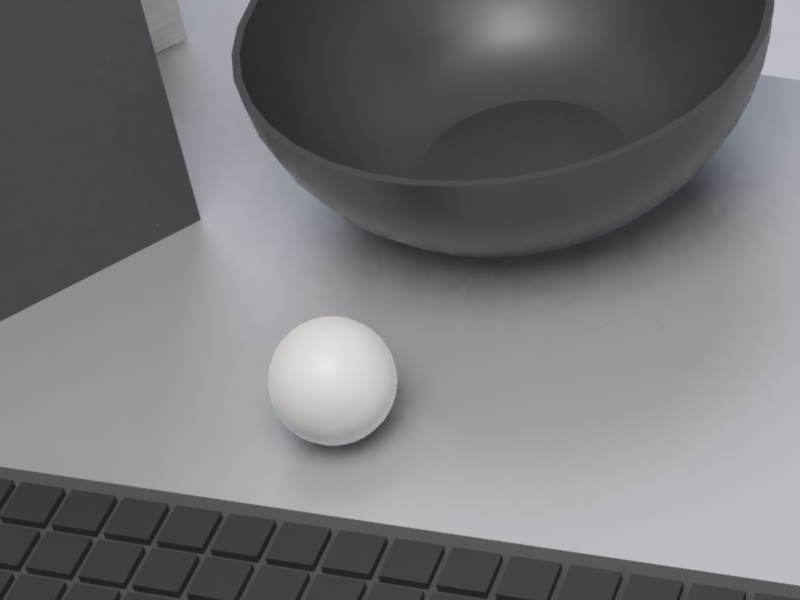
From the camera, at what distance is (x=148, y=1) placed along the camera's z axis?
1003 millimetres

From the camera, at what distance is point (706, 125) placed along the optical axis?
2.693 ft

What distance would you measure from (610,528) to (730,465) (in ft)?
0.149

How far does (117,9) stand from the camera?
2.827 feet

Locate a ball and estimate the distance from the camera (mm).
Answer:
(332, 380), 794 mm

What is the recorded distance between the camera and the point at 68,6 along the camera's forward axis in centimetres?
85.0

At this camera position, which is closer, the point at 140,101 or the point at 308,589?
the point at 308,589

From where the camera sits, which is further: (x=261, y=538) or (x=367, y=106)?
(x=367, y=106)

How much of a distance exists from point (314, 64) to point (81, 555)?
23.8 cm

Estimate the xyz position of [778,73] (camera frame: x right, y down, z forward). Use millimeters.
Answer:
(387, -232, 2509)

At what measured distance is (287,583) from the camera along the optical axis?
0.755m

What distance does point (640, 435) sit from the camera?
80.3cm

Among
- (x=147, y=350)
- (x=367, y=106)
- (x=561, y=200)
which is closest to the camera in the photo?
(x=561, y=200)

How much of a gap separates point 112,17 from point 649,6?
0.211 metres

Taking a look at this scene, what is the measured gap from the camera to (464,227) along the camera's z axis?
2.694 feet

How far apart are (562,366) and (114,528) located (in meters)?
0.163

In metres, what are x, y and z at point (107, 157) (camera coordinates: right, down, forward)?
(-0.106, -0.052, 0.891)

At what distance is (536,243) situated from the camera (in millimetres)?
835
